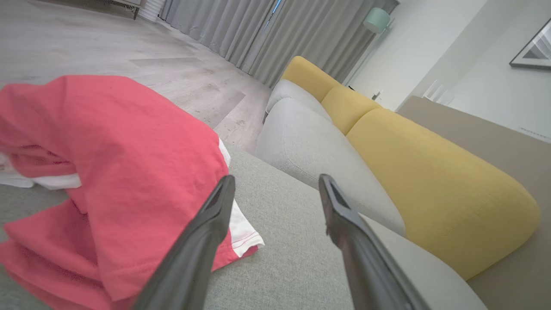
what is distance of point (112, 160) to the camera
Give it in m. Approximately 0.145 meters
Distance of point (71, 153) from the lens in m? Approximately 0.140 meters
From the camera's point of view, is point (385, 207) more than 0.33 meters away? Yes
